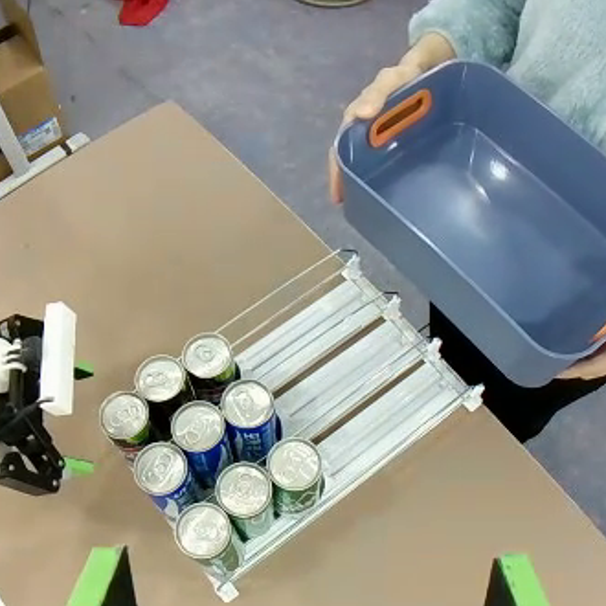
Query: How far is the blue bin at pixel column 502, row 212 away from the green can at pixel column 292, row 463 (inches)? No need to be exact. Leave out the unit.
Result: 13
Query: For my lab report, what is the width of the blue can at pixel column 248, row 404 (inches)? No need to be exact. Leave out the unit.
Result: 2
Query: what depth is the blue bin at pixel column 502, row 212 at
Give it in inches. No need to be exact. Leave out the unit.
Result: 25
